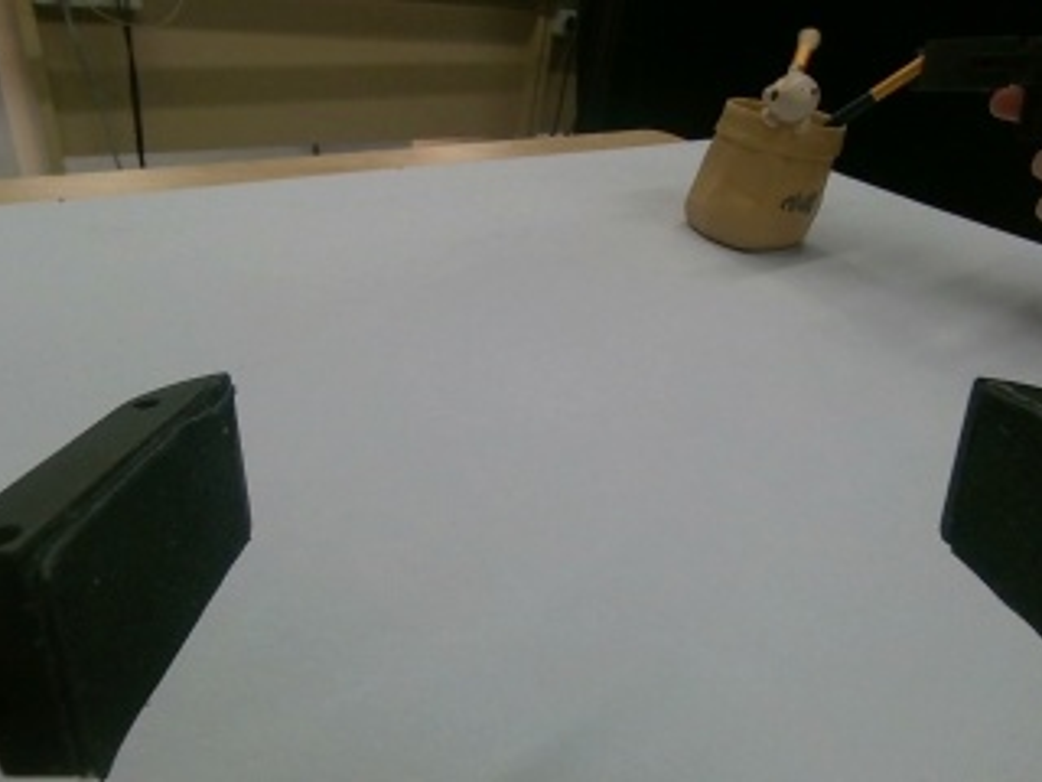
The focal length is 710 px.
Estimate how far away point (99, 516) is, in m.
0.062
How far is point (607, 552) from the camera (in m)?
0.208
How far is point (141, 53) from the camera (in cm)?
135.7
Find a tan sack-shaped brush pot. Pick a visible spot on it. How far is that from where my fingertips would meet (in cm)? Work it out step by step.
Where the fingertips would meet: pixel (583, 403), depth: about 11.2 cm
Tan sack-shaped brush pot: pixel (753, 203), depth: about 42.0 cm
Forward = object depth - fingertip depth = 42.0 - 11.2 = 30.8 cm
Right of the fingertips: about 12.9 cm
Down from the fingertips: about -11.4 cm
Straight-line distance = sqrt(forward^2 + right^2 + down^2) = sqrt(30.8^2 + 12.9^2 + (-11.4)^2) = 35.3 cm
